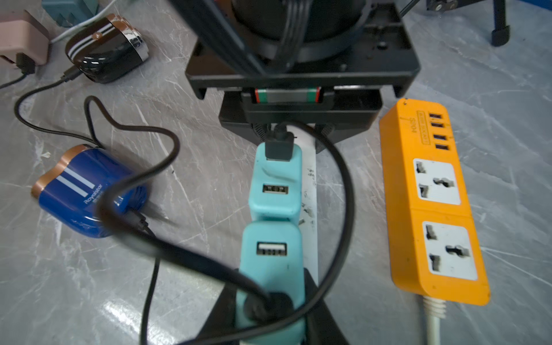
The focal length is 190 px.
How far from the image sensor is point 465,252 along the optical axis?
0.469 feet

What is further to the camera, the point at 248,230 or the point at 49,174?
the point at 49,174

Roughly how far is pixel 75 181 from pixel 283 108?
0.547ft

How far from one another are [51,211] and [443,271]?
0.288 meters

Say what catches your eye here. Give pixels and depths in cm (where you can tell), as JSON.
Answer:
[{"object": "orange power strip", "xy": [430, 197], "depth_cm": 15.4}, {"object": "black plug", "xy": [268, 306]}, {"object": "pink adapter", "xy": [21, 38]}, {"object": "white power strip", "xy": [309, 185]}, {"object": "black shaver", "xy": [108, 47], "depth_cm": 19.8}, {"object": "blue electric shaver", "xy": [87, 191], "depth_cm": 14.7}]

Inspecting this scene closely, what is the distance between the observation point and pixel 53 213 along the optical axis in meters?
0.145

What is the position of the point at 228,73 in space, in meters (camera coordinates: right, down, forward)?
(-0.018, -0.040, 0.087)

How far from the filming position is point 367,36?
9.0 cm

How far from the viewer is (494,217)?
0.597ft

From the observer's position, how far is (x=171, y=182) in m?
0.182

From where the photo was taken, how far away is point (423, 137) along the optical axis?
17.3 centimetres

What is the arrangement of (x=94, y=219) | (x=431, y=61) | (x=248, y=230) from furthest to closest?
(x=431, y=61) → (x=94, y=219) → (x=248, y=230)

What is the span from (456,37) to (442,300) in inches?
12.65

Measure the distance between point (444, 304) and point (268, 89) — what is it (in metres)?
0.188

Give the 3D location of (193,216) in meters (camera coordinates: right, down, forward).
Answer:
(-0.067, 0.040, 0.172)

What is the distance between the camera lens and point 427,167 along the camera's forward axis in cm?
16.3

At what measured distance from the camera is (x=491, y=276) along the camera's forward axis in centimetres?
16.4

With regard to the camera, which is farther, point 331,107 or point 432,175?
point 432,175
